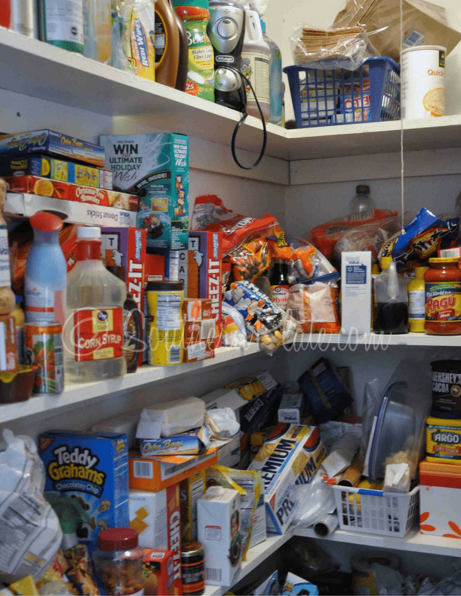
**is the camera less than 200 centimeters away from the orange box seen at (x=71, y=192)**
yep

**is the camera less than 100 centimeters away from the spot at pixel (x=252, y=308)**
nope

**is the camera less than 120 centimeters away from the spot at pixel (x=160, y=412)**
nope

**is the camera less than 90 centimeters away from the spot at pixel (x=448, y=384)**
nope

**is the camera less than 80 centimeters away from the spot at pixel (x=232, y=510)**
nope

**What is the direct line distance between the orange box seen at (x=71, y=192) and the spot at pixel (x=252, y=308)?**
About 55.9 centimeters apart.

